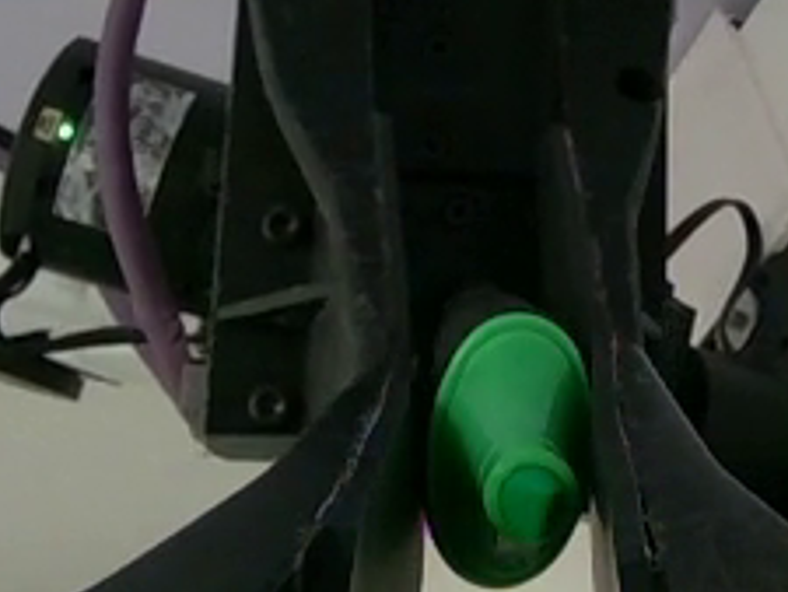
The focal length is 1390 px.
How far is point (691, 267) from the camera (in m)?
0.647
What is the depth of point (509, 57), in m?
0.239
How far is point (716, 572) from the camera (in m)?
0.084
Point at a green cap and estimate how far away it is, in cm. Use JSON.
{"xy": [509, 415], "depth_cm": 13.1}
